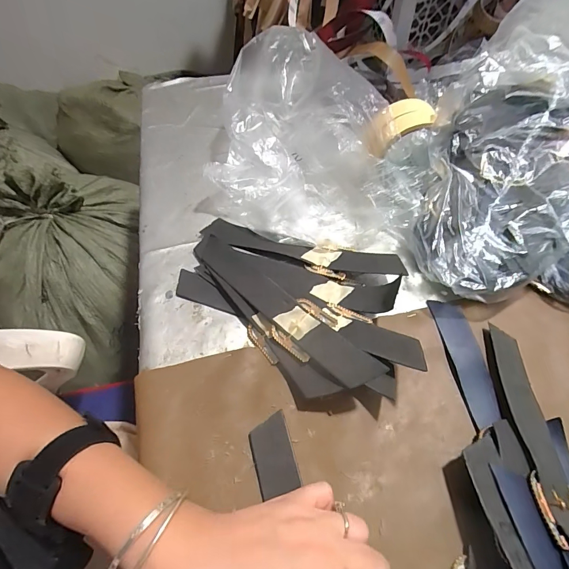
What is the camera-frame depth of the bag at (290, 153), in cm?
44.3
